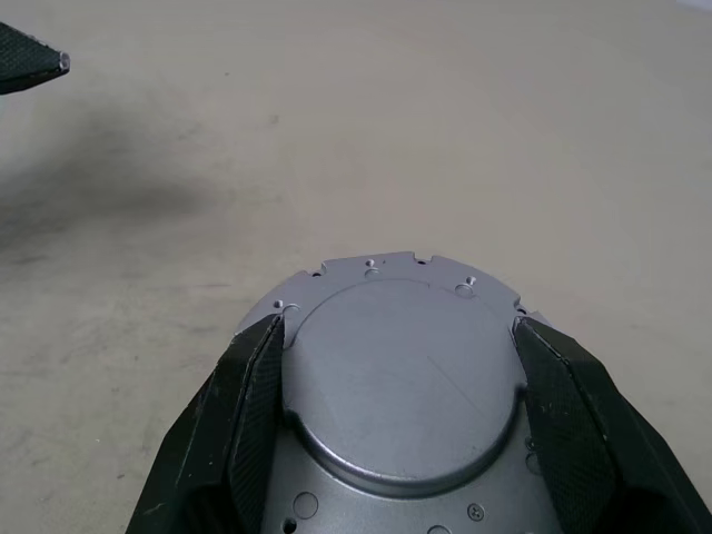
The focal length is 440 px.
Input: Verify: the surface at (x=30, y=180) has smaller depth from the camera than the lid near (x=401, y=377).
Output: No
Input: Depth reading at the surface at (x=92, y=425)?
Output: 11.4 cm
Input: Work out how far the surface at (x=418, y=411) is from the camera's viewpoint.
Output: 9.0 cm
Input: how far apart the lid near (x=401, y=377) and the surface at (x=418, y=411)
Output: 0.8 cm
